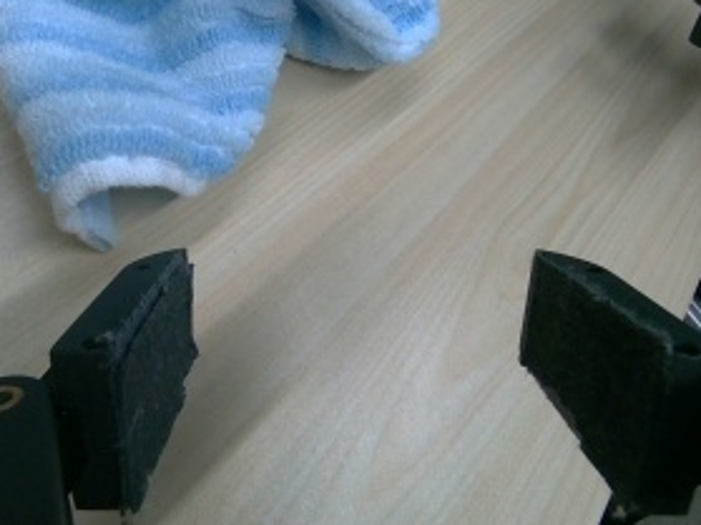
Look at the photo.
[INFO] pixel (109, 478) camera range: 0.069 meters
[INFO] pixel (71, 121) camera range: 0.119 meters
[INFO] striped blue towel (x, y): (157, 66)
